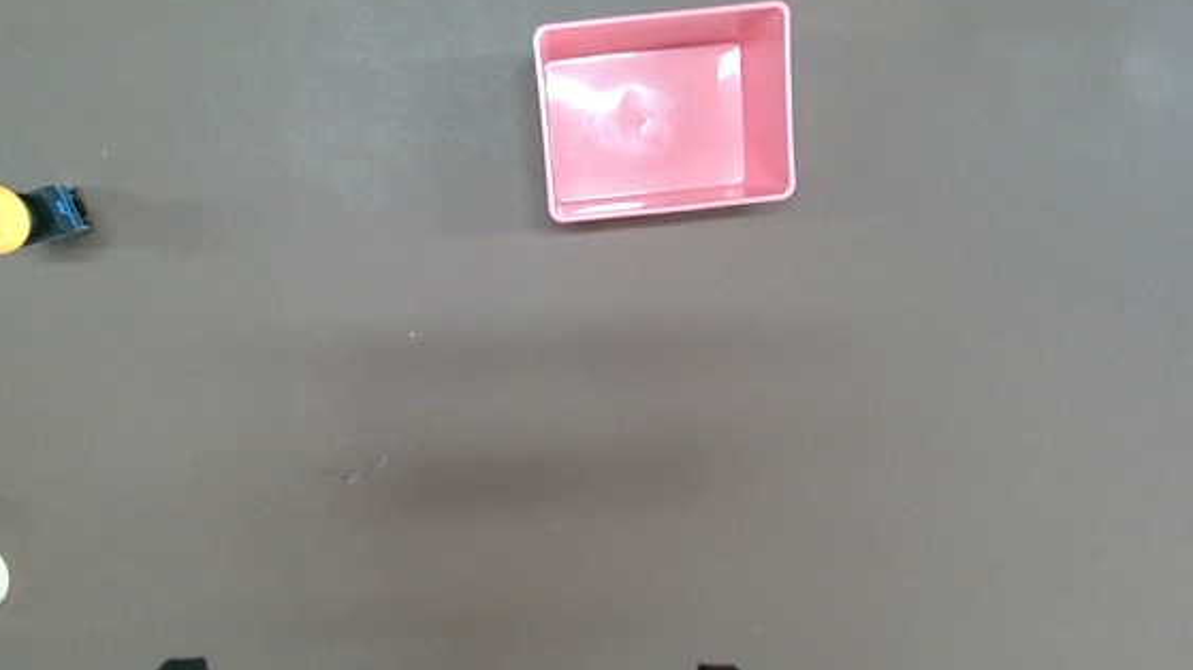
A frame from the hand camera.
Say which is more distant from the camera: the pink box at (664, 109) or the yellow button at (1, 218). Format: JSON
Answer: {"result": "pink box"}
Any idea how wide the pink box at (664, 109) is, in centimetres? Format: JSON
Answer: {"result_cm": 15.3}
